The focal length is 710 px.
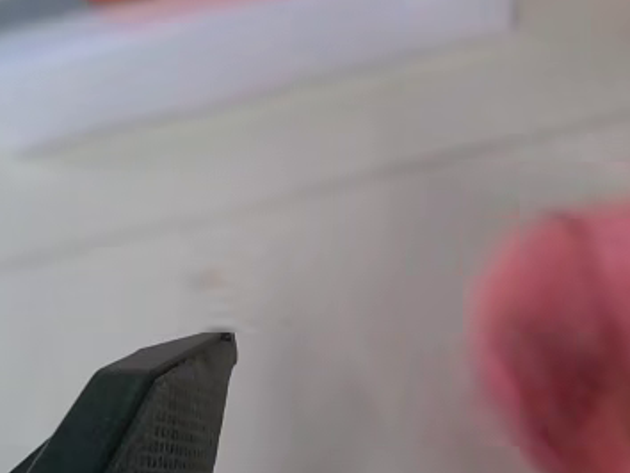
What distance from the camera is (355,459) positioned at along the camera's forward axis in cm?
15.8

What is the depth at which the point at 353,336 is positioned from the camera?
0.18m

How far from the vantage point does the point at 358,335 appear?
0.18m

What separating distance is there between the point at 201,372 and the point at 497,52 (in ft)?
0.69

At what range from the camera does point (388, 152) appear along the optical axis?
239 mm

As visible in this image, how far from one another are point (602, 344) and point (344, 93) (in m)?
0.14

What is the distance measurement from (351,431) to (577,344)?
5.9cm

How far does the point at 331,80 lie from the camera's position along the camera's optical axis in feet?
0.90

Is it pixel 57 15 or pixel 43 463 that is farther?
pixel 57 15

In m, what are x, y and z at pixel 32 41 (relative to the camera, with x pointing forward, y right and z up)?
(0.263, -0.096, 0.067)

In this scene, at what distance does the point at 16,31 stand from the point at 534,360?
214 millimetres

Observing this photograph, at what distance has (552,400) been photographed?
0.512 feet

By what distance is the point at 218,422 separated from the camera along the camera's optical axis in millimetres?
96

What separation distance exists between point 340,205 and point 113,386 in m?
0.15

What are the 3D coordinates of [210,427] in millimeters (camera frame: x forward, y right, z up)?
(93, -14, -25)

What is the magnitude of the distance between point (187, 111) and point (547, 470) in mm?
190

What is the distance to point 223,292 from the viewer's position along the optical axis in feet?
0.68

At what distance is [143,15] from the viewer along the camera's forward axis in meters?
0.26

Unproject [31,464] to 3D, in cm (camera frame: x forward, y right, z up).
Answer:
(6.7, -2.6, -2.1)
